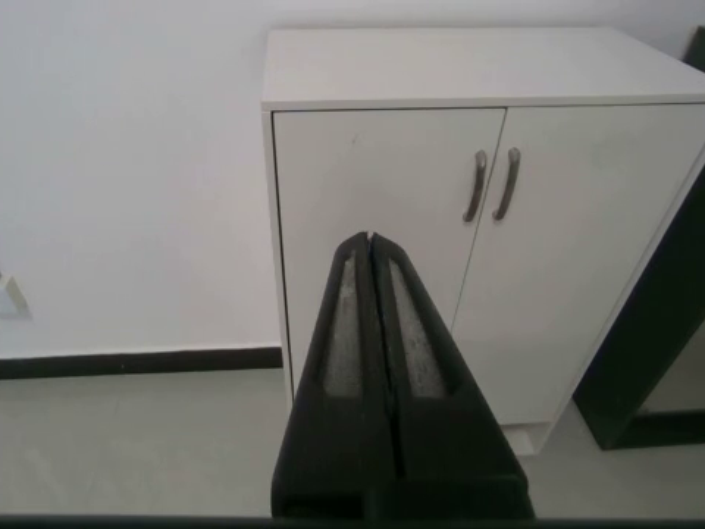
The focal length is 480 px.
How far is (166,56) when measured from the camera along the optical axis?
2.419 feet

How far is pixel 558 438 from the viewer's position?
1143 mm

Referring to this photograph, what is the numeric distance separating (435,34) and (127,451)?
3.401 feet

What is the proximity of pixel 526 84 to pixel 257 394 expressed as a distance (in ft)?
2.953

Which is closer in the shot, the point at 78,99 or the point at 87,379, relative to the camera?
the point at 78,99

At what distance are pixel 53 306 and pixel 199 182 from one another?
18.56 inches

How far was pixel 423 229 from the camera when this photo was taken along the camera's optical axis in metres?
0.636

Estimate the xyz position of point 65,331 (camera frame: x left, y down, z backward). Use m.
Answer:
(0.665, 0.155, -1.082)

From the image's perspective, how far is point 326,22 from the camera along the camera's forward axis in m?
0.733

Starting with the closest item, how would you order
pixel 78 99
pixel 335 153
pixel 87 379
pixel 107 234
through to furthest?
pixel 335 153 → pixel 78 99 → pixel 107 234 → pixel 87 379

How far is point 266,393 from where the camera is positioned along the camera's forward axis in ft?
3.816

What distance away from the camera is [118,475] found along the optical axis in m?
1.014

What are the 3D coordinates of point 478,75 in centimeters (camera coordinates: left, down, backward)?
(-14.8, -22.3, -58.1)

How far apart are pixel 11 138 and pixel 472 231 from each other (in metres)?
0.765

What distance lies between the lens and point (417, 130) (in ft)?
1.778

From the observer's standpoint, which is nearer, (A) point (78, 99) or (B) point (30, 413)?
(A) point (78, 99)

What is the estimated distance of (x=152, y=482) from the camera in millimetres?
1006

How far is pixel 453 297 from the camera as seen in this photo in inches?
28.80

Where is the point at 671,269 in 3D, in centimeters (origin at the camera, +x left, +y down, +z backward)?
(-56.3, 1.0, -87.5)

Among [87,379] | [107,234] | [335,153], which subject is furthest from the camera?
[87,379]

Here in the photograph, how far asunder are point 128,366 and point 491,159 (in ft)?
3.246

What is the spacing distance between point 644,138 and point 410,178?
0.926ft

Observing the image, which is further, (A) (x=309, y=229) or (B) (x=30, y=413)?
(B) (x=30, y=413)
